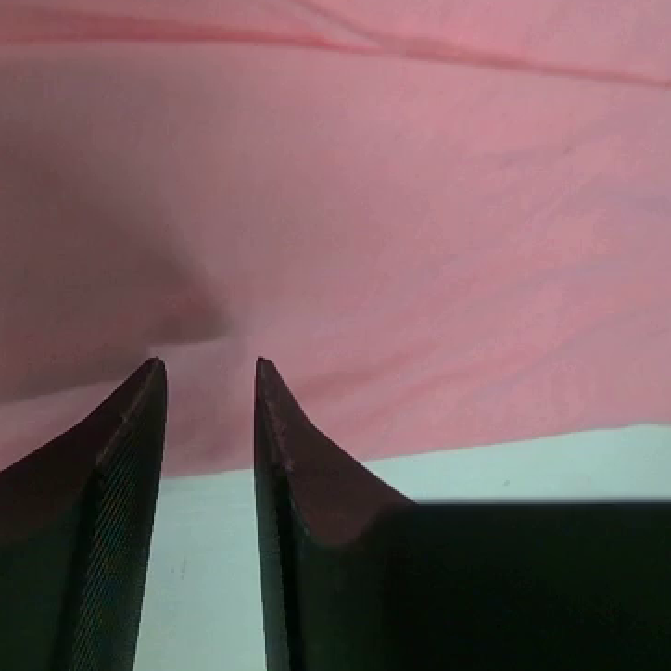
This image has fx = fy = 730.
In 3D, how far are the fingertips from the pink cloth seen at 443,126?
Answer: 0.074 metres
